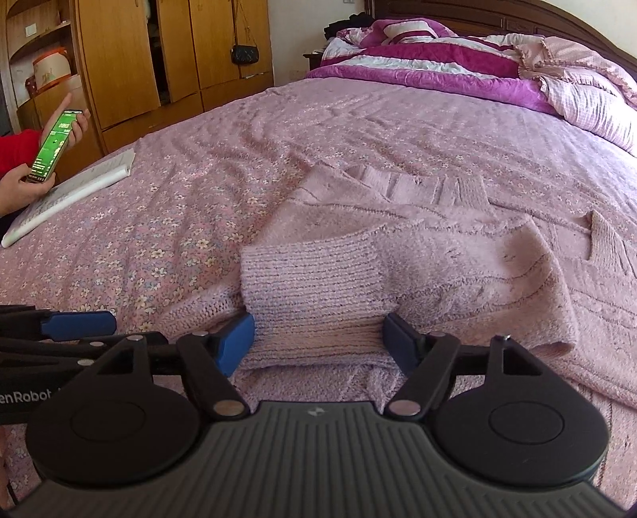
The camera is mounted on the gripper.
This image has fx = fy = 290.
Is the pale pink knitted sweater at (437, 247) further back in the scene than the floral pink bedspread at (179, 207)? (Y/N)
N
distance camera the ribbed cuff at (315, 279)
16.8 cm
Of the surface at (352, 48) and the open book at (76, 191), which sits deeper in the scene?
the surface at (352, 48)
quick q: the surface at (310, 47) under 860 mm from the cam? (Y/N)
N
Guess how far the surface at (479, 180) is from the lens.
27.6 cm
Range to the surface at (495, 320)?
13.6 cm
